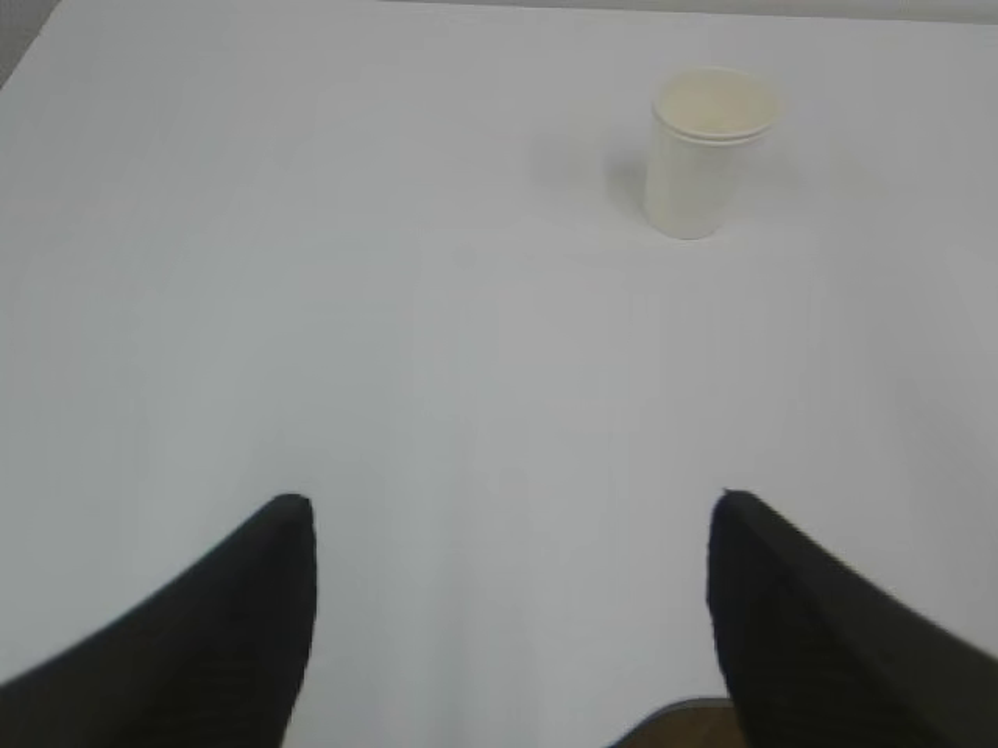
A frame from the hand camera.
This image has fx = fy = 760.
**Question:** Looking at the paper cup at <711, 109>, how wide is it?
A: 84mm
B: 128mm
C: 55mm
**Answer:** C

**Question:** At what distance from the camera does the paper cup at <711, 109> appear?
A: 455mm
B: 226mm
C: 56mm
D: 112mm
**Answer:** A

